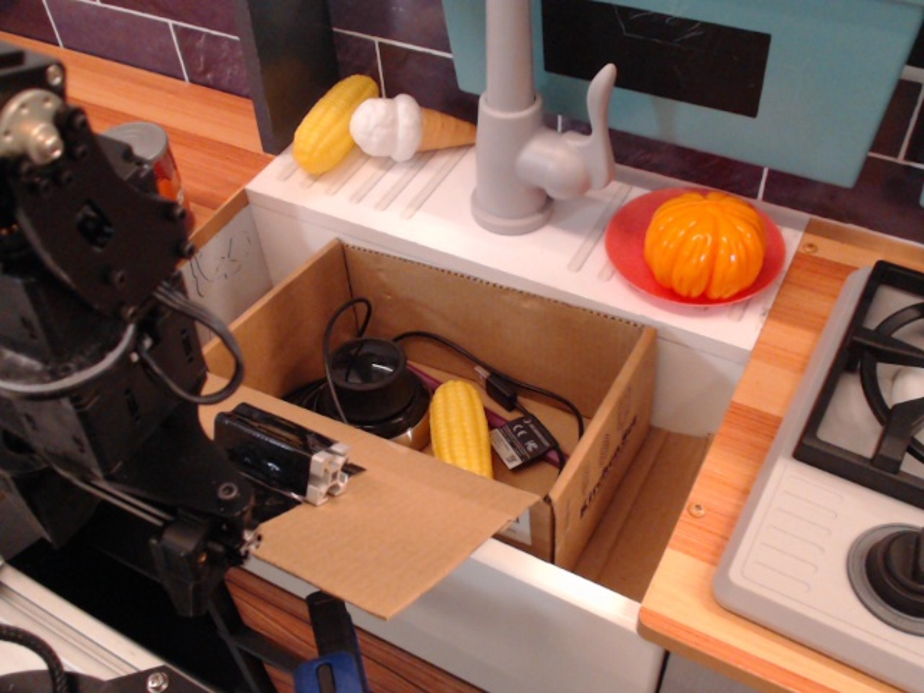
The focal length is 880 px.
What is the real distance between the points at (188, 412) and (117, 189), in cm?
8.7
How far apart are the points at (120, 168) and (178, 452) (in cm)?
8.3
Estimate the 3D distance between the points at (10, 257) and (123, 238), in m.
0.023
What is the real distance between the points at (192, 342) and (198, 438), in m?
0.027
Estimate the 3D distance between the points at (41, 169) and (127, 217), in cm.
3.0
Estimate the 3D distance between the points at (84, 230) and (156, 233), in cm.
1.7
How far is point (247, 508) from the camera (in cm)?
23.7
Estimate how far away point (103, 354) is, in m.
0.210
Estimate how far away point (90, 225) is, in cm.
19.3
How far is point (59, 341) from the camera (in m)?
0.198
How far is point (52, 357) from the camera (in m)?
0.199
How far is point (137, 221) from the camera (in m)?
0.196
